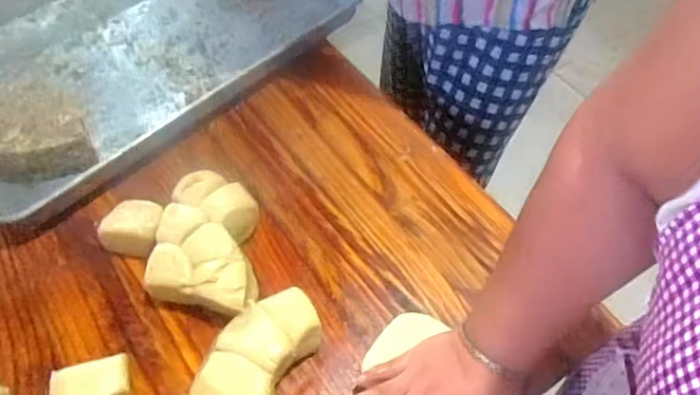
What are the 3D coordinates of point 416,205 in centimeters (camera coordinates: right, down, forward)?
(8.1, 1.0, 64.1)

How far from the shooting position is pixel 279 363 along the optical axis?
0.488 metres

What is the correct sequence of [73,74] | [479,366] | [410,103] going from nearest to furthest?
[479,366] → [73,74] → [410,103]

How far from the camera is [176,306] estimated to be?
1.824 ft

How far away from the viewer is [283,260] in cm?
59.0

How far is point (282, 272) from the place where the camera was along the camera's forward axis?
0.581 m

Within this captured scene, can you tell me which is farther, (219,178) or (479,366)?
(219,178)

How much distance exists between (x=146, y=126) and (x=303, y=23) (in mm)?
286

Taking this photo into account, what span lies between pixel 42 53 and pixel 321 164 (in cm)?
47.0

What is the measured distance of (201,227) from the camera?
565 millimetres

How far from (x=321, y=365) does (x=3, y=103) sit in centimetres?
51.0

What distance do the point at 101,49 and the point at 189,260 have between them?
44.6cm

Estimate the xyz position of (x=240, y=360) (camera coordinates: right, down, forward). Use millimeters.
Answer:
(-101, 150, 490)

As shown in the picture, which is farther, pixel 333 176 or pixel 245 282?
pixel 333 176

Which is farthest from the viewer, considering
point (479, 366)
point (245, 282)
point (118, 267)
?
point (118, 267)

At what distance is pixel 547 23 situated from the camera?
69.1 centimetres

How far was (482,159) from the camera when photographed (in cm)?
83.9

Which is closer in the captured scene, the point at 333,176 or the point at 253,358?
the point at 253,358

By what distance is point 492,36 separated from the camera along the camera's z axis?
718 mm

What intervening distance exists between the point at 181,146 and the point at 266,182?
0.398ft

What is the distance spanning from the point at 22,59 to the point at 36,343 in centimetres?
45.5

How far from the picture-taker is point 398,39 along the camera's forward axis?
942 millimetres

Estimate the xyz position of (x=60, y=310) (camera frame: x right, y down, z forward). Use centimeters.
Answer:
(-30.7, 12.0, 56.1)
